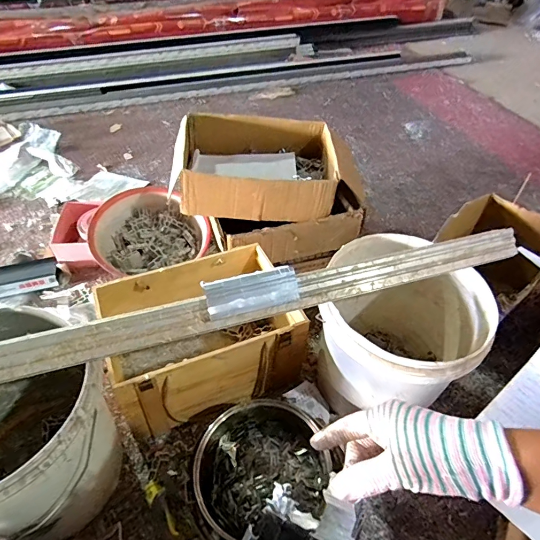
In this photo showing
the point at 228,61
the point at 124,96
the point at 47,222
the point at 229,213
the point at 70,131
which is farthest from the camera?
the point at 228,61

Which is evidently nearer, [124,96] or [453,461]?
[453,461]

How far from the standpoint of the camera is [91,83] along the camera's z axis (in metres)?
2.139

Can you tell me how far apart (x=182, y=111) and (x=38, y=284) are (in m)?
1.255

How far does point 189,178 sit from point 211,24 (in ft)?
6.186

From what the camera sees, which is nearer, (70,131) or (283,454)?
(283,454)

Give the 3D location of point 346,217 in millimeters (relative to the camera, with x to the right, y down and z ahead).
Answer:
(200, -136, 1057)

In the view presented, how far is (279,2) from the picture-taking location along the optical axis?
2.477 m

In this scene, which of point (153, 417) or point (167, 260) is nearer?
point (153, 417)

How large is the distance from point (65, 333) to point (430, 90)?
229.8 cm

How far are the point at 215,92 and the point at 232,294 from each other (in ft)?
5.853

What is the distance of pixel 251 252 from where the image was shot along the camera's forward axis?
95.3 cm

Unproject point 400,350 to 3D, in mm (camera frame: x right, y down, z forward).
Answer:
(312, 193, 970)

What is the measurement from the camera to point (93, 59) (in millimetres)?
2169

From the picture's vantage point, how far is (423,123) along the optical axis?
190.4 centimetres

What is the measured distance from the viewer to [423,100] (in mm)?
2136

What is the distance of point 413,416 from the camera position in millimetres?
344

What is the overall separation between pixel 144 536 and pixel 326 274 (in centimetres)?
55.7

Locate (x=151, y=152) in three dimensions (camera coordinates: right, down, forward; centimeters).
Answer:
(-48.8, -48.4, 166.1)

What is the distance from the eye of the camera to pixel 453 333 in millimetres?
818

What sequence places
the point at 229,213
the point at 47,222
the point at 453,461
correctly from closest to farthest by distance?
the point at 453,461 → the point at 229,213 → the point at 47,222

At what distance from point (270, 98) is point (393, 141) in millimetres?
684

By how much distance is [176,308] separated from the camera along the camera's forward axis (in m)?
0.603
